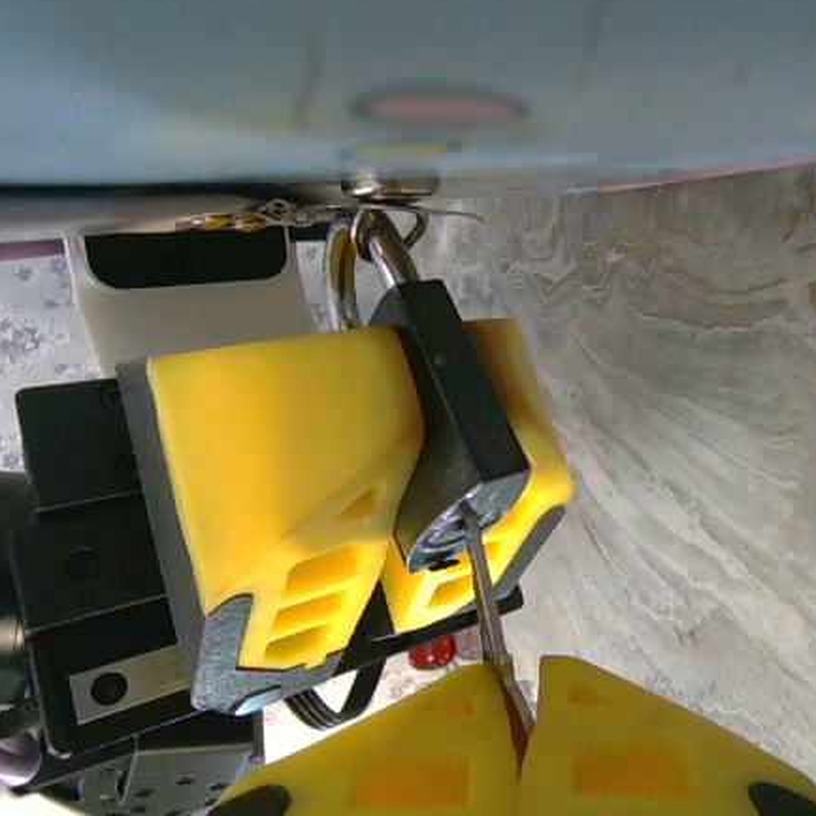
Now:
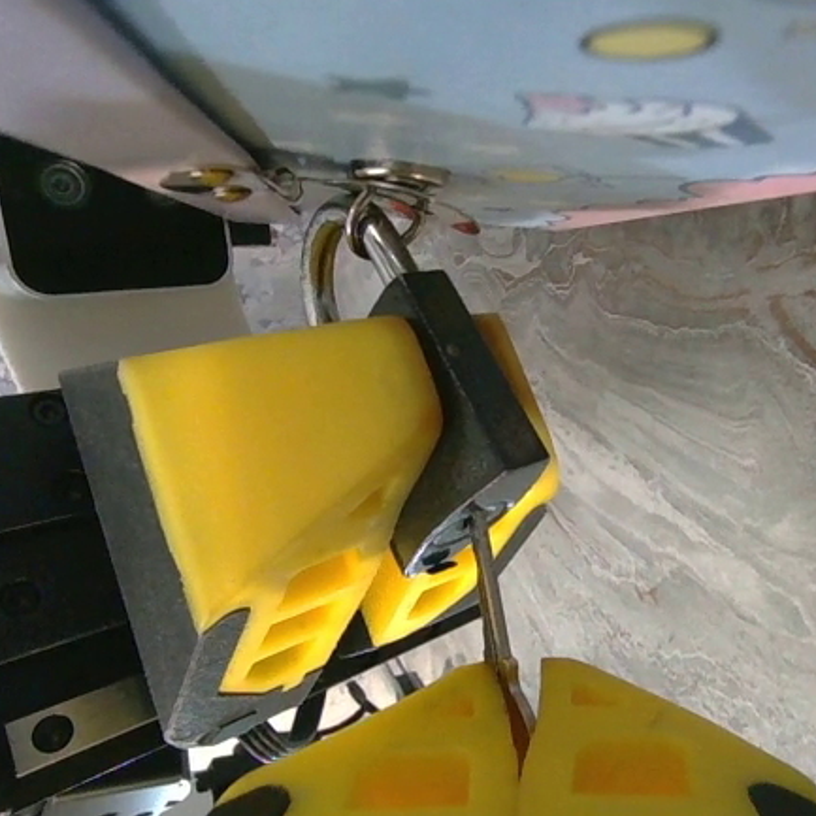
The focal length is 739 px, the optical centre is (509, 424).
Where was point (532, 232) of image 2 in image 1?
[568, 231]
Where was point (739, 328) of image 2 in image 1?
[776, 324]
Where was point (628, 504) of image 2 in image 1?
[665, 531]
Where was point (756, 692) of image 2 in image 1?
[804, 764]
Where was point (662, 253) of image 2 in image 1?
[693, 241]
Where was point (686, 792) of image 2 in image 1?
on the gripper
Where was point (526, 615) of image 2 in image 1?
[572, 648]
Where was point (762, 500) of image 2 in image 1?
[806, 532]
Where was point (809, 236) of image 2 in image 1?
out of view
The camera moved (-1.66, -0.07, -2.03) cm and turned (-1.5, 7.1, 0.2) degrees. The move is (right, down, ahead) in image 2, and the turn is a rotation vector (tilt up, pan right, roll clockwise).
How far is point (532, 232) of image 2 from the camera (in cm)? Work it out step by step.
Same point in image 1: (568, 231)
Lens distortion: small
With the camera's turn undone = (568, 231) rotated by (1.5, -7.1, -0.2) degrees = (476, 211)
Shift in x = 476 - 532 = -56 px
Pixels from centre = 476 - 509 = -33 px
Depth = (focal length × move right - pixels from centre × move ahead) / shift = (739 × (-1.66) - (-33) × (-2.03)) / (-56) = (-1226.74 - 66.99) / (-56) = -1293.73 / (-56) = 23.1 cm
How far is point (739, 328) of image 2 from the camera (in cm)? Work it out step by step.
Same point in image 1: (776, 324)
Lens distortion: small
With the camera's turn undone = (776, 324) rotated by (1.5, -7.1, -0.2) degrees = (677, 307)
Shift in x = 677 - 739 = -62 px
Pixels from centre = 677 - 509 = 168 px
Depth = (focal length × move right - pixels from centre × move ahead) / shift = (739 × (-1.66) - 168 × (-2.03)) / (-62) = (-1226.74 - (-341.04)) / (-62) = -885.7 / (-62) = 14.3 cm
